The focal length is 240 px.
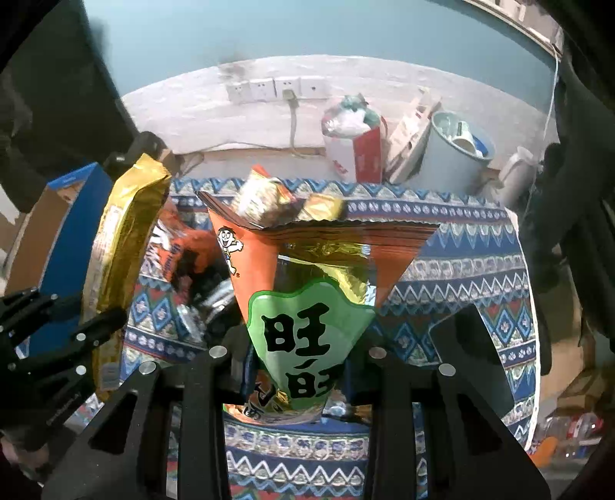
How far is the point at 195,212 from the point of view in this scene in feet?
1.038

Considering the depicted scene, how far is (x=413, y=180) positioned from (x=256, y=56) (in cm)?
69.2

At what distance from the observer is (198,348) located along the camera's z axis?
23.7 cm

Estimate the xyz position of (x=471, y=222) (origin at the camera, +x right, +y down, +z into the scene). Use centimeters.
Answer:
(24.4, -3.6, 26.7)

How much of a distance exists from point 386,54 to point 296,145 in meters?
0.499

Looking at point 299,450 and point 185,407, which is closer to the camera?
point 185,407

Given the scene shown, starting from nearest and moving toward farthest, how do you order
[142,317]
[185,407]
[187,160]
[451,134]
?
[185,407] < [142,317] < [451,134] < [187,160]

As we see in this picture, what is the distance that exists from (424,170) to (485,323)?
2.105ft

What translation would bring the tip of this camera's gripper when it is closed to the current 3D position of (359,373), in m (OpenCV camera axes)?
(0.020, 0.007, -0.057)

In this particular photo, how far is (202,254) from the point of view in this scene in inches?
9.29

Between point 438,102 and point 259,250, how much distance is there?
85.3 centimetres

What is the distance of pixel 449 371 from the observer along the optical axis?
62mm

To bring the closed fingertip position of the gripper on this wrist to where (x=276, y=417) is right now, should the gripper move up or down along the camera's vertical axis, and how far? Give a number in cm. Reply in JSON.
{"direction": "down", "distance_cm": 4.5}

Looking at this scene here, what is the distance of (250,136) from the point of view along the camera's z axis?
2.799 ft

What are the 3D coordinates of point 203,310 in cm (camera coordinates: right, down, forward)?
(-10.2, 6.6, 23.6)

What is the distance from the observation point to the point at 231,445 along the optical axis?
173 millimetres

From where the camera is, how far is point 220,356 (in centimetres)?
7.6

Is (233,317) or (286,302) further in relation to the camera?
(233,317)

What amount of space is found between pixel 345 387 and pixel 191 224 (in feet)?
0.994

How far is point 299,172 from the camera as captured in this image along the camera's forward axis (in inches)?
33.74

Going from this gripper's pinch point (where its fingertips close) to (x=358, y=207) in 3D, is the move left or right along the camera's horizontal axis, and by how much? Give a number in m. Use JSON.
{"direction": "right", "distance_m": 0.076}

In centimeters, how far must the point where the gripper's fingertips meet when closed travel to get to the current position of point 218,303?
14.1

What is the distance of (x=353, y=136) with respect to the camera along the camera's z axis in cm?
58.8

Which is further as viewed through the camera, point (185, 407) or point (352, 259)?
point (352, 259)

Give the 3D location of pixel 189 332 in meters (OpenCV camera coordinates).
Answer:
(-0.124, 0.095, 0.241)

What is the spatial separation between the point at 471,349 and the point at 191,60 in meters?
1.000

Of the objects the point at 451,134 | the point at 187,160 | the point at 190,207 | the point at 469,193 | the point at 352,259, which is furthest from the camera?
the point at 187,160
